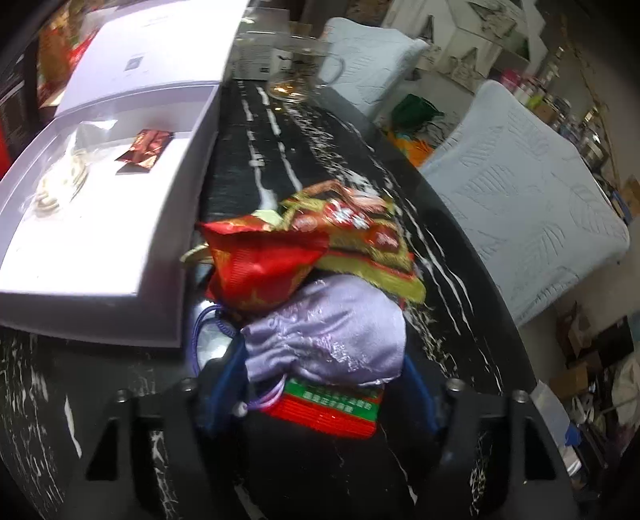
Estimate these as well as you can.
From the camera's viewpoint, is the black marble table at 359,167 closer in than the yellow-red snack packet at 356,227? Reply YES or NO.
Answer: NO
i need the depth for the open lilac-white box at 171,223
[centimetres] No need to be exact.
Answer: 10
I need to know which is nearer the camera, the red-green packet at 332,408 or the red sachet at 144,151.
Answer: red-green packet
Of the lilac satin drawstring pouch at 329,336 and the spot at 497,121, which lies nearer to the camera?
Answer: lilac satin drawstring pouch at 329,336
